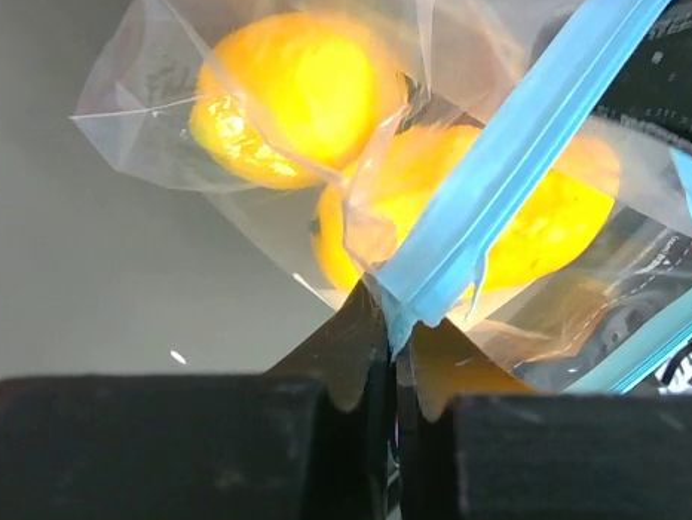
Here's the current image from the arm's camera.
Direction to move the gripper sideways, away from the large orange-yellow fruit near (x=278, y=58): right.
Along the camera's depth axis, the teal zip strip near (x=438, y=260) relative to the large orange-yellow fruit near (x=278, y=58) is closer.
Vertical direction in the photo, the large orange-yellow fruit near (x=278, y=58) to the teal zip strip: down.
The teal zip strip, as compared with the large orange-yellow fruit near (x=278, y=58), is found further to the right in the image.
